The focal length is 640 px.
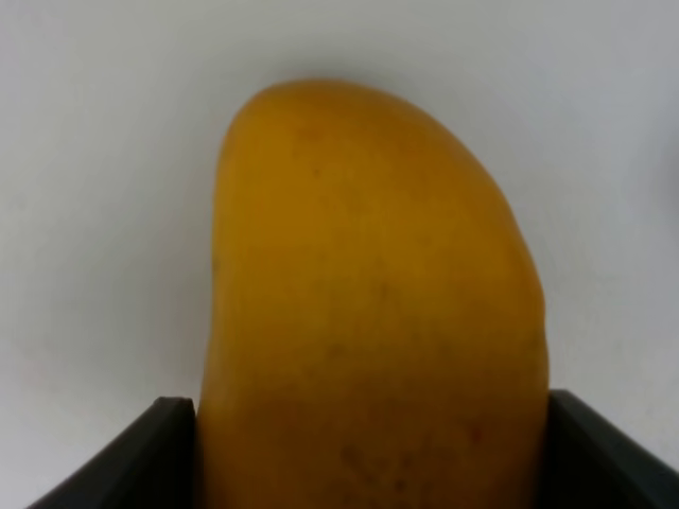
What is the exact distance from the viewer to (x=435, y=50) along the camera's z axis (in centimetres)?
13.2

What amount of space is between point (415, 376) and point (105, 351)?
0.250ft

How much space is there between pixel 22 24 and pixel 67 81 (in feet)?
0.040

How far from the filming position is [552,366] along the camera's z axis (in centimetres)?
15.5

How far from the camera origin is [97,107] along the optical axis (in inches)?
4.94

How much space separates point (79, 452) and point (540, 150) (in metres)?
0.121

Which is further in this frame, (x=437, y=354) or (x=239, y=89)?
(x=239, y=89)

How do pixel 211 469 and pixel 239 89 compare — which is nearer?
pixel 211 469

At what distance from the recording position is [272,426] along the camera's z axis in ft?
0.303

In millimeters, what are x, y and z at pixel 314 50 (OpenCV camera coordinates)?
(-5, -40, 128)

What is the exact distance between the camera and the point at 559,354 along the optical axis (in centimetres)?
15.5

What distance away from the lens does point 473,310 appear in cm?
9.6

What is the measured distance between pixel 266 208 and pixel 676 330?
0.113m

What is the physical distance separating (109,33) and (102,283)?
4.9cm

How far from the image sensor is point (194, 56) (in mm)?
126

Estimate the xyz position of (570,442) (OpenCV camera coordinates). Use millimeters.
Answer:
(35, 28, 97)

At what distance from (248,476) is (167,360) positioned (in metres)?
0.054

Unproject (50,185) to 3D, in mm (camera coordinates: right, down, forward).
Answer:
(-57, -13, 128)

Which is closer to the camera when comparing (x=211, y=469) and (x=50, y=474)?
(x=211, y=469)

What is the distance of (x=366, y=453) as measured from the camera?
3.56 inches

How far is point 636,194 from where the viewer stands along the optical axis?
147 mm
